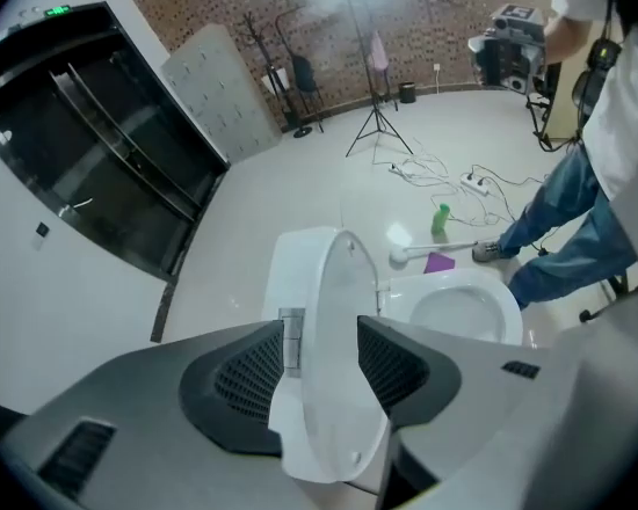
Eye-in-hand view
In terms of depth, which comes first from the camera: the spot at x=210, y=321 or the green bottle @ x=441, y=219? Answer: green bottle @ x=441, y=219
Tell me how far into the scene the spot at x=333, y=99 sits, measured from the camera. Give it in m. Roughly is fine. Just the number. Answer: 1.9
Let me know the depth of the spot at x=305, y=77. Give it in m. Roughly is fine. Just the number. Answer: 1.5
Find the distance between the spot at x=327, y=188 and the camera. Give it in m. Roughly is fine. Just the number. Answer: 1.4
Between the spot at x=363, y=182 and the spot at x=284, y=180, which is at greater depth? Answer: spot at x=284, y=180
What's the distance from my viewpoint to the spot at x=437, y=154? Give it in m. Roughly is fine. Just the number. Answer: 1.1
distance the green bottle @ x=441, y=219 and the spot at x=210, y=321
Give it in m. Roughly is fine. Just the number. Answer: 1.7
